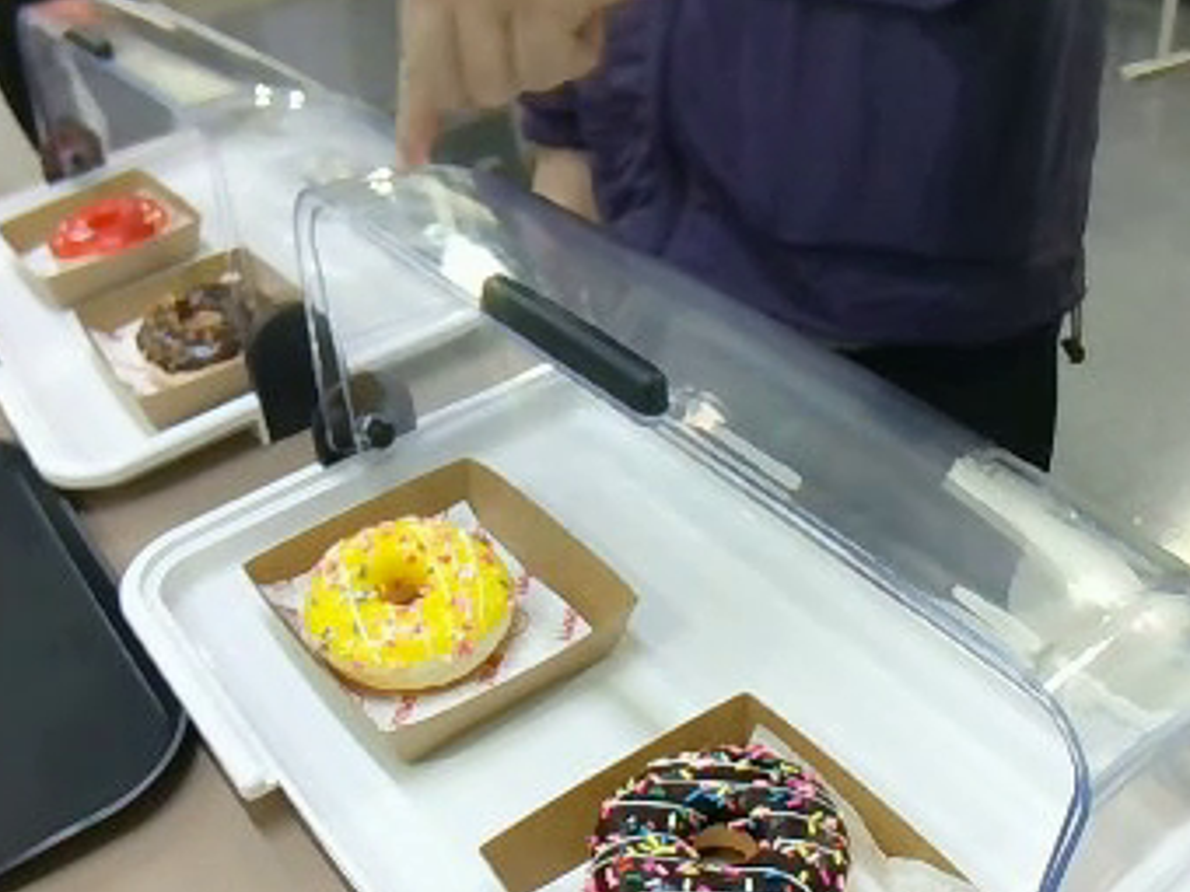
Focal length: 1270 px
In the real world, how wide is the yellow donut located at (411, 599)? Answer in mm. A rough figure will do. Something like 93mm.
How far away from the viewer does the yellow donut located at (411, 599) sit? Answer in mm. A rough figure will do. I'd estimate 570mm.
